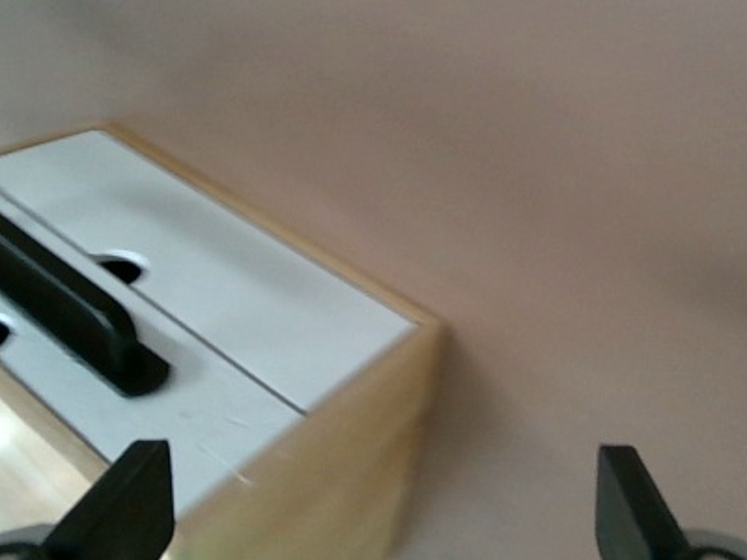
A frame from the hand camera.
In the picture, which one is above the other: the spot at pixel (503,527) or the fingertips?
The fingertips appear above the spot at pixel (503,527) in the picture.
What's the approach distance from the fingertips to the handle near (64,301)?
Projected onto the approach axis, the distance from the fingertips to the handle near (64,301) comes to 8.4 in.
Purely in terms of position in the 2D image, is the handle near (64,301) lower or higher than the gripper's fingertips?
In the 2D image, the handle near (64,301) appears higher than the gripper's fingertips.
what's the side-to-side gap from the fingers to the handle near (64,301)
The left/right displacement of the handle near (64,301) relative to the tool tip is 7.3 in to the left.
